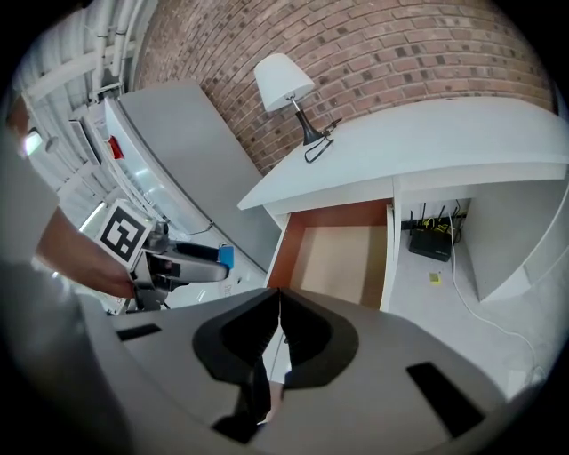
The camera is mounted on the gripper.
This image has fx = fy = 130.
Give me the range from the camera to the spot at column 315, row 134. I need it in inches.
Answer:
18.7 inches
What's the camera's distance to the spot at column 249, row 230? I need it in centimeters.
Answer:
80.1 centimeters
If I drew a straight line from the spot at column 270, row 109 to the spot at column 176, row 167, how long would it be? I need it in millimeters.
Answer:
484 millimeters
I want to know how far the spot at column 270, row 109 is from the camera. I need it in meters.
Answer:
0.454 meters
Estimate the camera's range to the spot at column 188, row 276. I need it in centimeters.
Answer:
14.8 centimeters
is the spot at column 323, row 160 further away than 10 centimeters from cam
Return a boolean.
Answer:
true
